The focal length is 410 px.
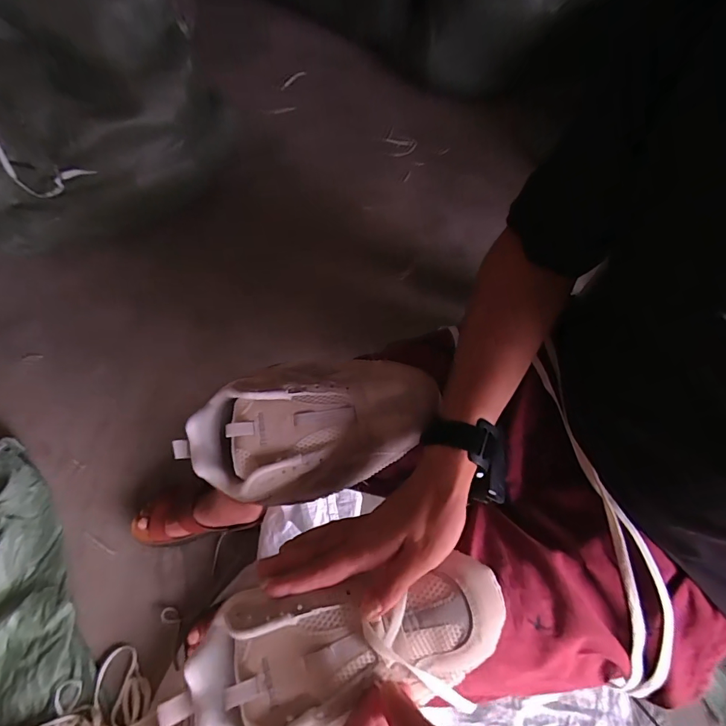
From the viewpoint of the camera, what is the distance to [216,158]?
102.8cm

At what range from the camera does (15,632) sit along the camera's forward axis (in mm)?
748

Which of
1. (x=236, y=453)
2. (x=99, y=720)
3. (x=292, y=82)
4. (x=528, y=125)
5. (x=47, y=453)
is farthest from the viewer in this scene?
(x=292, y=82)

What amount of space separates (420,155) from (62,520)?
4.125ft

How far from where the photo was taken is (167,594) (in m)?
0.800

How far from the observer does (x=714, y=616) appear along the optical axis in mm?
338

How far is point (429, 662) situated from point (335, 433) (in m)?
0.190

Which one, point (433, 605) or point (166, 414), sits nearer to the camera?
point (433, 605)

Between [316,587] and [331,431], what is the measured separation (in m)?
0.128

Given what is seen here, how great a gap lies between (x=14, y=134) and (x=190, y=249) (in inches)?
16.17

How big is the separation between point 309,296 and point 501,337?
71.0 cm

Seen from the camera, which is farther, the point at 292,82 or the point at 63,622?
the point at 292,82

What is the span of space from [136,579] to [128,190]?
0.823 meters

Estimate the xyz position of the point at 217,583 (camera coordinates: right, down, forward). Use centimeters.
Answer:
(-27.7, 41.8, 79.4)

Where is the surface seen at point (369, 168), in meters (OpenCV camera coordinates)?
(0.018, -0.578, 1.207)

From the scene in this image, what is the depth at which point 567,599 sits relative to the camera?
0.339 meters

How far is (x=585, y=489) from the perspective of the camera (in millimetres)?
380

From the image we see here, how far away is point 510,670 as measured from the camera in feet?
1.080

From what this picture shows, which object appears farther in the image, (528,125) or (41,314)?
(528,125)

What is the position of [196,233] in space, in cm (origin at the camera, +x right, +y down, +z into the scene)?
(-44.7, -34.7, 109.2)

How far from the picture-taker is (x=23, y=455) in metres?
0.896

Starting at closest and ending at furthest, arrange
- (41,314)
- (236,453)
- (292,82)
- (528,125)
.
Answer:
(236,453)
(41,314)
(528,125)
(292,82)

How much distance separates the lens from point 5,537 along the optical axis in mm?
792
